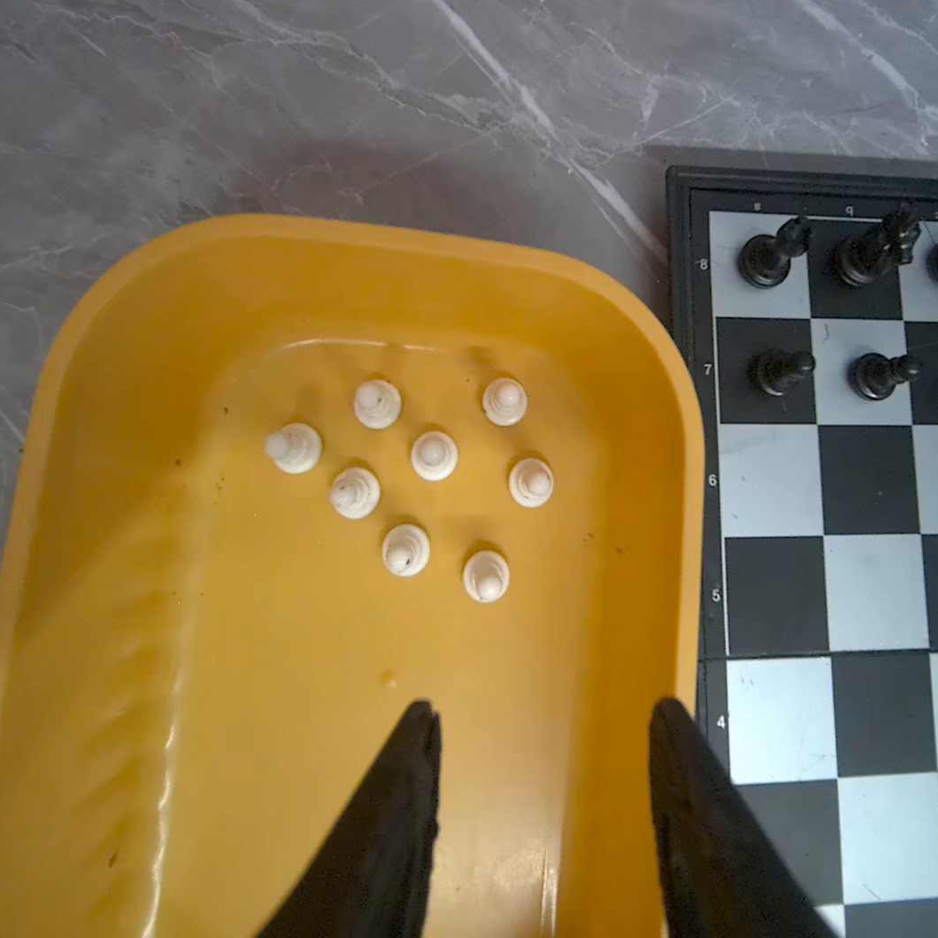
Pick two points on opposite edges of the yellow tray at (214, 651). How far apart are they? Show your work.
Physical size ~ 16.3 cm
Edges: (3, 562), (695, 642)
Apparent size = sqrt((695 - 3)**2 + (642 - 562)**2) = 697 px
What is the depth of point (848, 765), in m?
0.196
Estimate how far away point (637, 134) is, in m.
0.237
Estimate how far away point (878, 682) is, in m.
0.200
